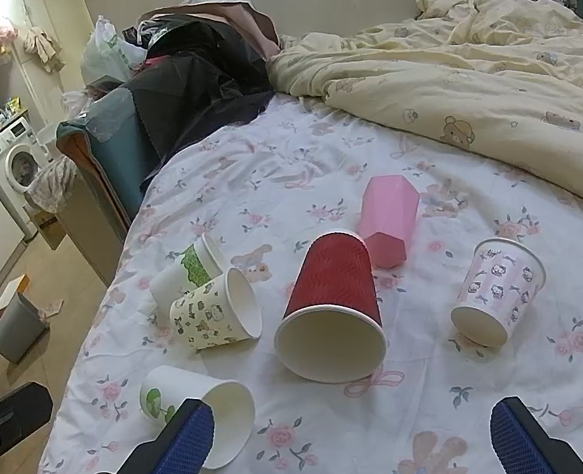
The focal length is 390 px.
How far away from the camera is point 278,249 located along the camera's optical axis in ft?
1.542

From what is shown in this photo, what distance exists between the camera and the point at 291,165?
2.060 ft

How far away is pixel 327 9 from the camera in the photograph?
1433 millimetres

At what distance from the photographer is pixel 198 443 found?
101 millimetres

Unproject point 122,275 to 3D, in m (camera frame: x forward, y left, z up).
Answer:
(0.500, 0.238, -0.046)

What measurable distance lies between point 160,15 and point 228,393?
149.6 centimetres

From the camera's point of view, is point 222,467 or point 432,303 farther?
point 432,303

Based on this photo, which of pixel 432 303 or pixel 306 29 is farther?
pixel 306 29

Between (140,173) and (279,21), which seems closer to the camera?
(140,173)

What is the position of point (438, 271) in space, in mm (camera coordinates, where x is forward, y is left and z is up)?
(368, -148, -33)

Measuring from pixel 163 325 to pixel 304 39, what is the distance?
1.028m

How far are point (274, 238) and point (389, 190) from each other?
157mm

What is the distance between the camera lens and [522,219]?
0.366 m

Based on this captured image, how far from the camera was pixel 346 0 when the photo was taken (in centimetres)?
140.7

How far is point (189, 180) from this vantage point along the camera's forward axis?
66.8cm

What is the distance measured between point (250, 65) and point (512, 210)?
103.8cm

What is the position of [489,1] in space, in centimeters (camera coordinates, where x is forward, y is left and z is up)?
(98.0, -59.9, 81.9)

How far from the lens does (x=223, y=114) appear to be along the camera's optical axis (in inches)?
38.24

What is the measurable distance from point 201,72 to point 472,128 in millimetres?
819

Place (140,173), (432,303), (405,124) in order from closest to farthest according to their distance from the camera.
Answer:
(432,303) → (405,124) → (140,173)

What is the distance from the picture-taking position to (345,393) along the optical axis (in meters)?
0.292

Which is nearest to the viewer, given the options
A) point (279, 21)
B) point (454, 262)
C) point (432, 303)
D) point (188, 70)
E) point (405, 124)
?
point (432, 303)

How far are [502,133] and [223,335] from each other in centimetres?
42.1
